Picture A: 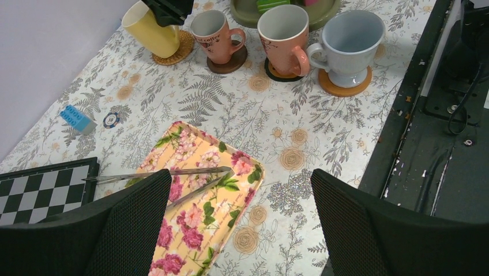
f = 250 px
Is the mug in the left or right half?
Right.

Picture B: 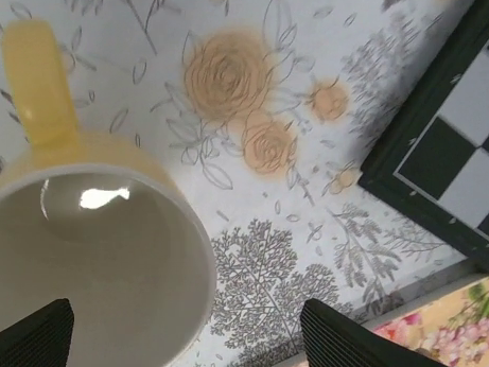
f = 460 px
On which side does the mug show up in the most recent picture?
Left.

